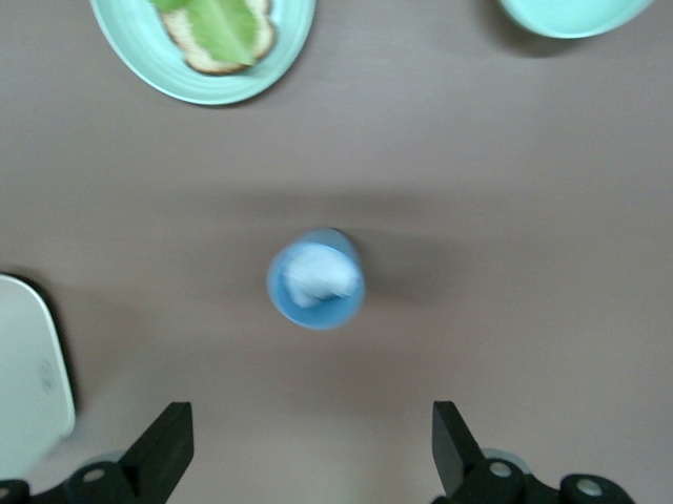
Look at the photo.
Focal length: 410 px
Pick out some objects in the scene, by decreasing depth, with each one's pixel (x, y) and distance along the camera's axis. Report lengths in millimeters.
1. white cutting board: [37, 410]; 465 mm
2. crumpled white tissue: [314, 275]; 389 mm
3. blue cup: [333, 313]; 380 mm
4. turquoise plate: [135, 30]; 374 mm
5. bread slice: [177, 23]; 360 mm
6. green lettuce leaf: [226, 29]; 343 mm

